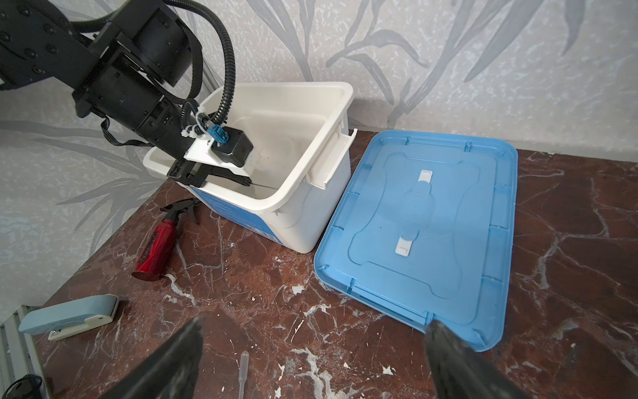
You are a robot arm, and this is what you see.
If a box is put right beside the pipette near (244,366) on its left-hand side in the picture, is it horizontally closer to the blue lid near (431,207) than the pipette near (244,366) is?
No.
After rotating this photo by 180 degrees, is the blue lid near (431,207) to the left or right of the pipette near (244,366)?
Left.
